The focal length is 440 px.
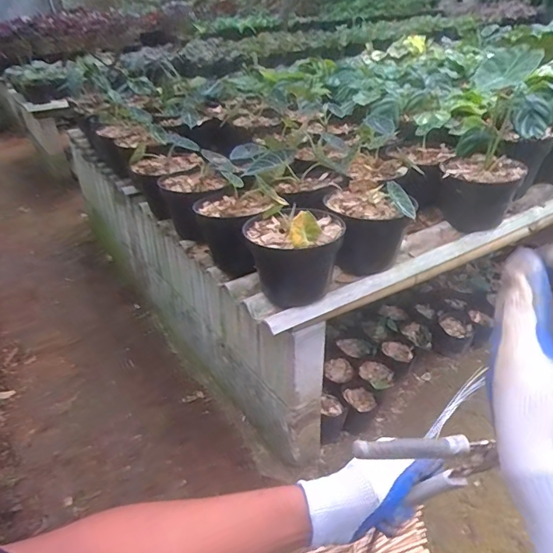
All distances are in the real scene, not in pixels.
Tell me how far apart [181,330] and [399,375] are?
0.63m

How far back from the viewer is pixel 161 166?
113.2 centimetres

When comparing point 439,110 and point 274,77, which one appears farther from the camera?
point 274,77

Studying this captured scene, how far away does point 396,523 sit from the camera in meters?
0.43

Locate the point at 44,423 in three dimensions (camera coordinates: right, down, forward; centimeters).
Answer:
(-58.4, 37.0, 111.9)

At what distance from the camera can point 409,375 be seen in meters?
1.19

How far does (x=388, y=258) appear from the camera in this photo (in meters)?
0.86

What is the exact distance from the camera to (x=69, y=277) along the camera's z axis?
1.70 m

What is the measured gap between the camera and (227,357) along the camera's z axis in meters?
1.09

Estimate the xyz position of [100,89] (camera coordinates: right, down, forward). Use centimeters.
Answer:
(-63.6, -67.6, 160.8)

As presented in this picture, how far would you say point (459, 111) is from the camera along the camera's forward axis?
3.779 ft

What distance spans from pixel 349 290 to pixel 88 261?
4.297 ft

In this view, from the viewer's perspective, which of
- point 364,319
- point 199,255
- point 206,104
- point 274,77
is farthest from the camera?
point 274,77

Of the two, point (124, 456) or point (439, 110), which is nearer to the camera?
point (124, 456)

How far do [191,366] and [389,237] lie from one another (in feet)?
2.35

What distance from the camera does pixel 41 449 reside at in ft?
3.47

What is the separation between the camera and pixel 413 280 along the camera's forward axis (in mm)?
887

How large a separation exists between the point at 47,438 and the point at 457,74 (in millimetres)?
1587

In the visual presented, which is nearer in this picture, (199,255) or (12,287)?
(199,255)

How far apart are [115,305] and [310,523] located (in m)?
1.31

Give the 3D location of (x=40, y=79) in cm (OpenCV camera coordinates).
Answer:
(-121.8, -102.1, 229.5)

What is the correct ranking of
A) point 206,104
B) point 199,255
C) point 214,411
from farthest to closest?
1. point 206,104
2. point 214,411
3. point 199,255

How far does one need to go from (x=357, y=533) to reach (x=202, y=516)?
146mm
